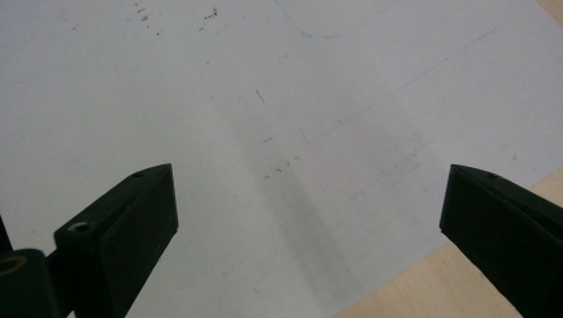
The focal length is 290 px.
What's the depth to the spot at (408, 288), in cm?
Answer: 21 centimeters, roughly.
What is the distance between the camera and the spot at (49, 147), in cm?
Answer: It's 25 centimeters away.
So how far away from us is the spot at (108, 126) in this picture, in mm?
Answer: Depth: 250 millimeters.
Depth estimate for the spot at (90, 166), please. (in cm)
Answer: Looks like 24 centimeters.
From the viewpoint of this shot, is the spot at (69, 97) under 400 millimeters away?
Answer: yes
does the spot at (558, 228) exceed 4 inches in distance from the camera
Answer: no
